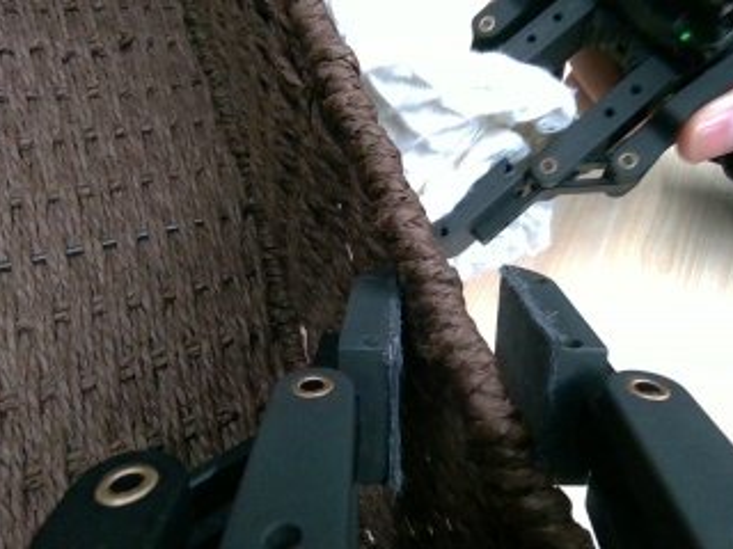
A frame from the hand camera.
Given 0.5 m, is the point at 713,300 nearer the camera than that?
Yep.
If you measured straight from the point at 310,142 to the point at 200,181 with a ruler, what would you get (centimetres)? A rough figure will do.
11 cm.
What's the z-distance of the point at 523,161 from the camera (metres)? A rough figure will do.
0.15 m.
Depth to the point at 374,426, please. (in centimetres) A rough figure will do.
7 cm.
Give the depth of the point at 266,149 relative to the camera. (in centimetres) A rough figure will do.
19 cm.
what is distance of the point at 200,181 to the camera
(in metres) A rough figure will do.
0.22 m.
